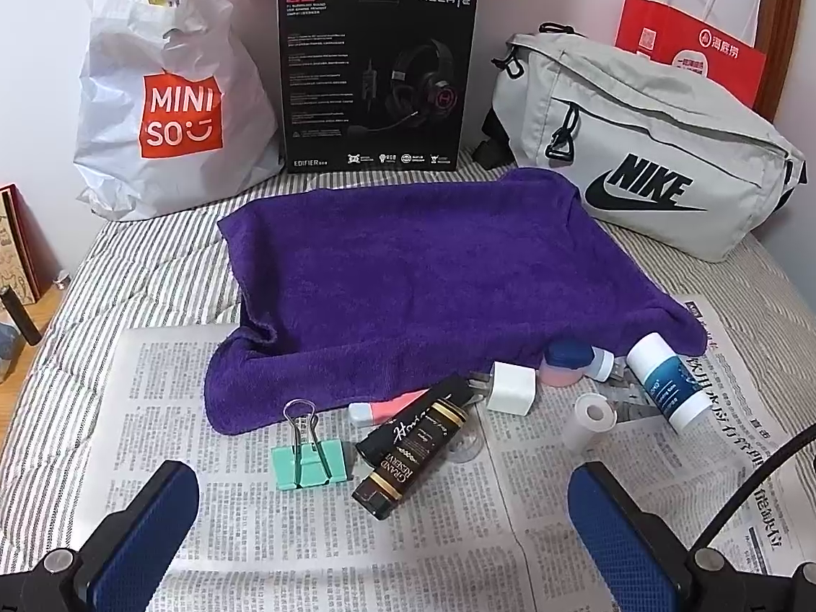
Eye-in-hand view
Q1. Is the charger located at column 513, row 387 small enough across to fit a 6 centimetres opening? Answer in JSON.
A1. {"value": true}

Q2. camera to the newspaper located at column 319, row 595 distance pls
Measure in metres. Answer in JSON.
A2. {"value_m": 0.199}

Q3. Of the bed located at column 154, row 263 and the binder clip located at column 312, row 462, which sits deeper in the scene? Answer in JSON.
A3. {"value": "bed"}

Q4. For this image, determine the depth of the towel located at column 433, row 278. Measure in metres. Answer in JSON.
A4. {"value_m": 0.375}

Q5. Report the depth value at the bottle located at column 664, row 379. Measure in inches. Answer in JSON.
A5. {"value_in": 10.9}

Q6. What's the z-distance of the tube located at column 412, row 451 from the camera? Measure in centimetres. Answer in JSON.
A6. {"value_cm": 24.6}

